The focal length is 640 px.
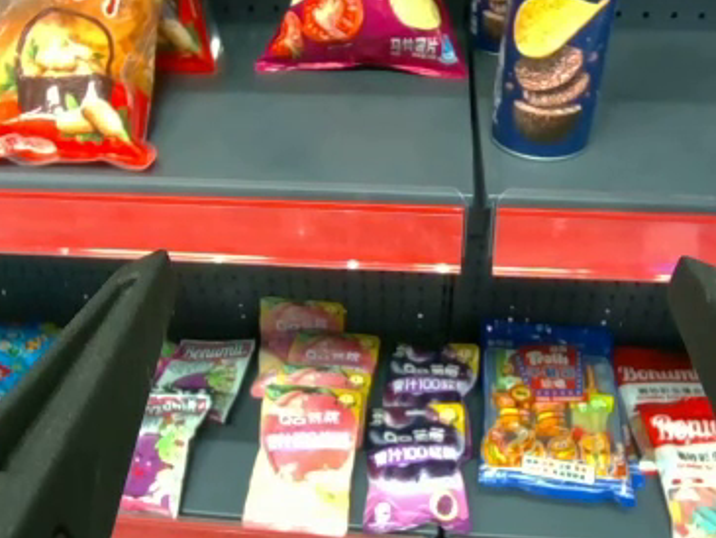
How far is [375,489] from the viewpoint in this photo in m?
0.670

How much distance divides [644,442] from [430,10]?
50.7 centimetres

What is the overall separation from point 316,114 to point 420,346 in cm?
40.9

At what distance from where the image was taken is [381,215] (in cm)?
38.9

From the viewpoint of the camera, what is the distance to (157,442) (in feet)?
2.314

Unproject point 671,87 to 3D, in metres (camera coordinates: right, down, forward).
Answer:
(0.247, -0.142, 0.508)

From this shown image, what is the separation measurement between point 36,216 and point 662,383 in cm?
67.9

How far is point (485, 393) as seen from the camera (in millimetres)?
733

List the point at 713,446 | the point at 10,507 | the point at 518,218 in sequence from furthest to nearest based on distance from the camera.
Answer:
the point at 713,446 > the point at 518,218 > the point at 10,507

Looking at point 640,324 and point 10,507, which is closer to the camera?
point 10,507

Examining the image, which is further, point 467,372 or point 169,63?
point 467,372

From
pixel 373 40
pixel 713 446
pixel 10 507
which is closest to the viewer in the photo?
pixel 10 507

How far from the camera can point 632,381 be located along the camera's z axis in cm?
75.5

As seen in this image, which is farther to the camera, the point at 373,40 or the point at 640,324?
the point at 640,324

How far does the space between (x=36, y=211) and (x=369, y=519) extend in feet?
1.414

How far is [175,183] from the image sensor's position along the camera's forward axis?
1.334 ft

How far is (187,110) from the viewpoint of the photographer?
493 mm

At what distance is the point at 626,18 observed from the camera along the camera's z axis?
598 millimetres

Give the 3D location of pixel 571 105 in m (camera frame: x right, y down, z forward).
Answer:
(0.132, -0.101, 0.401)

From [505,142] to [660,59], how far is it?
21.8 centimetres

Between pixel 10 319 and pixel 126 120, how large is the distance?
0.621 metres

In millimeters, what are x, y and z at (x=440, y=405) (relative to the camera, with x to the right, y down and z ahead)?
(97, 160, 744)

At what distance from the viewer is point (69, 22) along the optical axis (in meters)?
0.436
